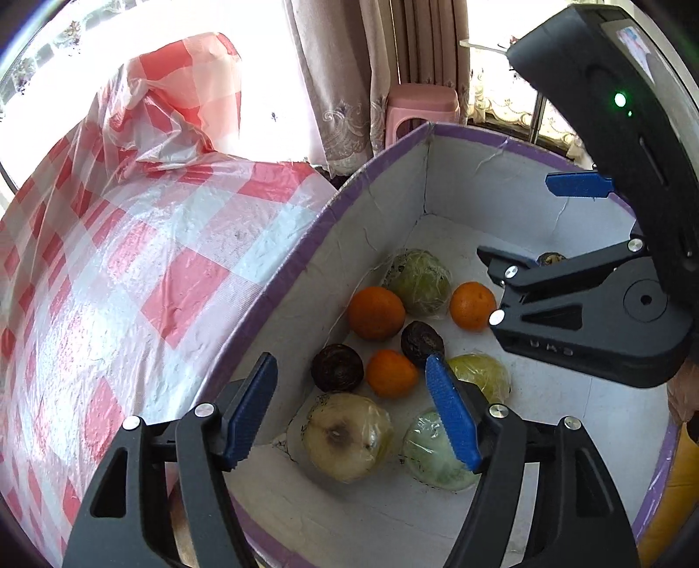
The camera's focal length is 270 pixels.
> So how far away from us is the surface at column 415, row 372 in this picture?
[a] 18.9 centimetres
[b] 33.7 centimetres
a
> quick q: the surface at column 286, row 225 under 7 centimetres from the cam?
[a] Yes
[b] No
b
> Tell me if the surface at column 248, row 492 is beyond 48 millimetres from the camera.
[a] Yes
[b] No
a
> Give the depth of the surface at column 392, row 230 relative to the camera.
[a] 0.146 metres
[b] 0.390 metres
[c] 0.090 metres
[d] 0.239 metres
d
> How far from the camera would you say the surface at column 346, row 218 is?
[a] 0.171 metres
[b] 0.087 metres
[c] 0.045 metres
a
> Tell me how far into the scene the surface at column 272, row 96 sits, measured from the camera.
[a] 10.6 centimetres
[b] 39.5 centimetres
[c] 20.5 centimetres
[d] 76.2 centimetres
d
